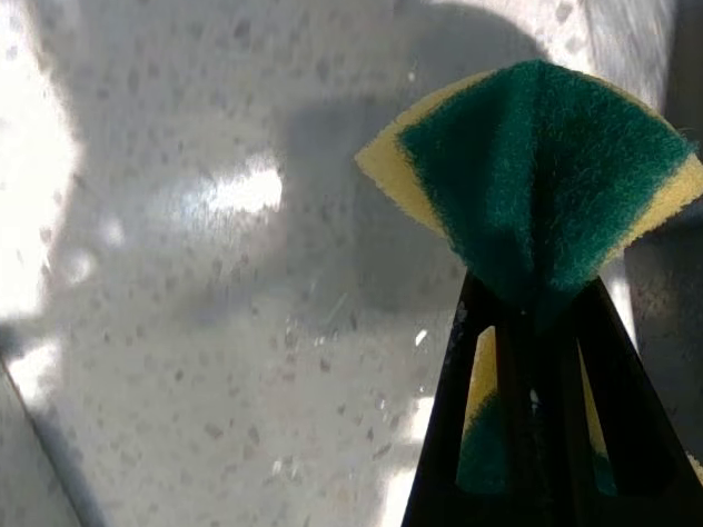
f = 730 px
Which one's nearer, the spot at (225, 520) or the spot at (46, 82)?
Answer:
The spot at (46, 82)
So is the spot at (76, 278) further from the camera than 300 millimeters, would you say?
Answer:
No
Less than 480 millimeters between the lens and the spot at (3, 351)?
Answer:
Yes
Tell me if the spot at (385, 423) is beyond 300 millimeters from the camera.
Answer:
No
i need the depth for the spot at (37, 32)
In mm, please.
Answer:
175 millimeters
